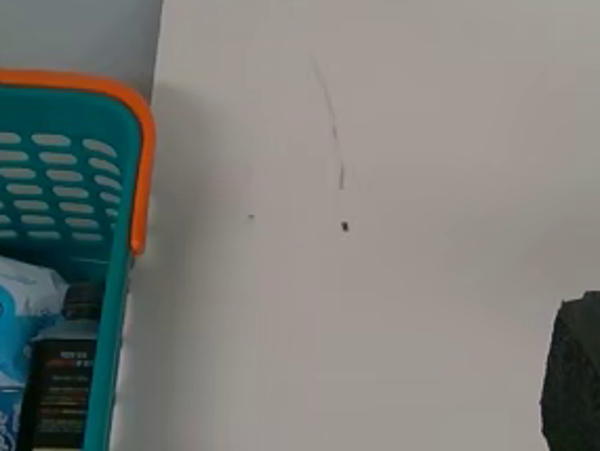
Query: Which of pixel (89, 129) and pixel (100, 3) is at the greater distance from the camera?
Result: Pixel (100, 3).
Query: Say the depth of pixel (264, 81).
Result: About 22.0 in.
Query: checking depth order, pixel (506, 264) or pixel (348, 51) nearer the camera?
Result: Pixel (506, 264).
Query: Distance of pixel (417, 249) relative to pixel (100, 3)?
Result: About 13.1 in.
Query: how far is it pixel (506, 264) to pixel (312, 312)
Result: About 4.8 in.
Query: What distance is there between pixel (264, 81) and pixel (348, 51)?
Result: About 2.5 in.
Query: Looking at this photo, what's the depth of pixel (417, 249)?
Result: About 19.6 in.
